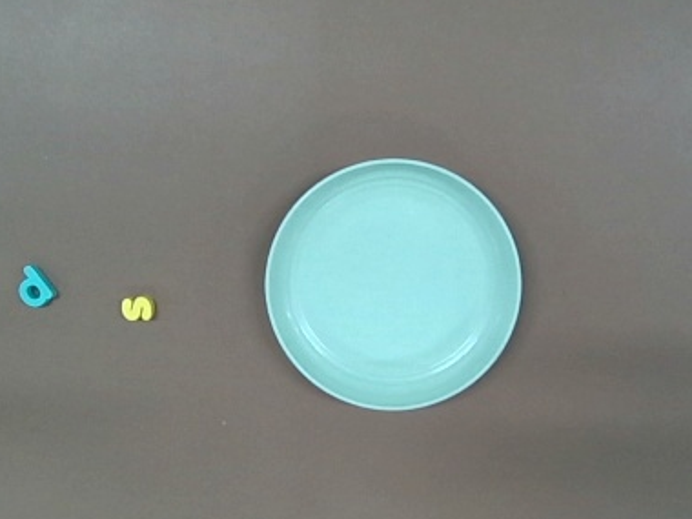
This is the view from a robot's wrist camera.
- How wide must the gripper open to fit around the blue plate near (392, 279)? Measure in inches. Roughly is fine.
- 8in
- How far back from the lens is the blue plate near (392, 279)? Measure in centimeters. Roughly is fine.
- 56cm
